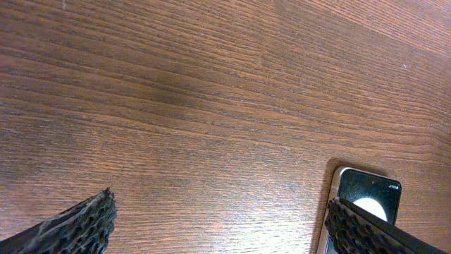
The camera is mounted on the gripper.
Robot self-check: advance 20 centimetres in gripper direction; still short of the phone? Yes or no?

No

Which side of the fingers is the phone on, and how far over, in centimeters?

Estimate: 11.6 centimetres right.

